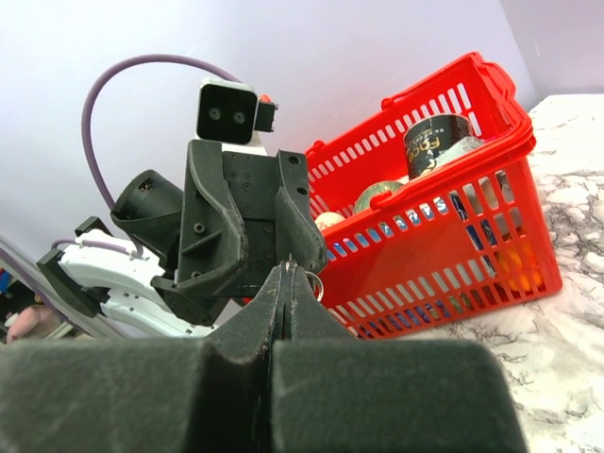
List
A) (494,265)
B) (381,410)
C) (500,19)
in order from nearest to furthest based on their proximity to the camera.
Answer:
(381,410)
(494,265)
(500,19)

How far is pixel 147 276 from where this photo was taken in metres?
0.407

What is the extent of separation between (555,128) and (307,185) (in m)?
0.672

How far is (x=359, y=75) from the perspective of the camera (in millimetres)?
731

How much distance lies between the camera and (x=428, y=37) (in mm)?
739

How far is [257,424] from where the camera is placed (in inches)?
2.45

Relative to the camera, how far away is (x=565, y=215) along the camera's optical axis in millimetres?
528

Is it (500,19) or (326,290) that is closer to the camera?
(326,290)

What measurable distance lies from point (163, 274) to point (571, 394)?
42.8 cm

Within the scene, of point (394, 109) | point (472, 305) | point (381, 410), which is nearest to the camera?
point (381, 410)

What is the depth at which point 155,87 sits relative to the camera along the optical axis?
0.655 metres

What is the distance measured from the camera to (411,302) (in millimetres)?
489

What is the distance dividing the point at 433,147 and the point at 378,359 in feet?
1.736

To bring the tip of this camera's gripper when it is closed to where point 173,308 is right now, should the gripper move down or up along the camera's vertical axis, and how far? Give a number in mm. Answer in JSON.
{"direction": "down", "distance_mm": 61}

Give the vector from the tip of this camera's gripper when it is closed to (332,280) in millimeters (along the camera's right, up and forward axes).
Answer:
(43, -48, 333)

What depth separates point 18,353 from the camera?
0.034 m

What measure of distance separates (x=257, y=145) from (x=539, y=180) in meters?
0.541

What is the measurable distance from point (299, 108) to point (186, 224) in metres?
0.555

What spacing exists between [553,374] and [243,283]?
35.6 cm

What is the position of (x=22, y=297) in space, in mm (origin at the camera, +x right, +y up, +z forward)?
(-1609, -394, 2086)

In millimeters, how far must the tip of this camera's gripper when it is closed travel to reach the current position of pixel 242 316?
55

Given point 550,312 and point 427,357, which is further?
point 550,312

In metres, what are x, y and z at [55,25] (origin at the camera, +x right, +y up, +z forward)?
(-0.403, 0.328, 0.592)

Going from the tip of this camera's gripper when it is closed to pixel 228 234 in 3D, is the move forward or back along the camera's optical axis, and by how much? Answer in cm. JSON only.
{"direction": "forward", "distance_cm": 2.7}

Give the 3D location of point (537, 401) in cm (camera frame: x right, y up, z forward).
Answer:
(23.9, -17.7, 37.5)

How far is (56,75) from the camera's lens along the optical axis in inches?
24.20

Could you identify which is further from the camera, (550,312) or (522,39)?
(522,39)
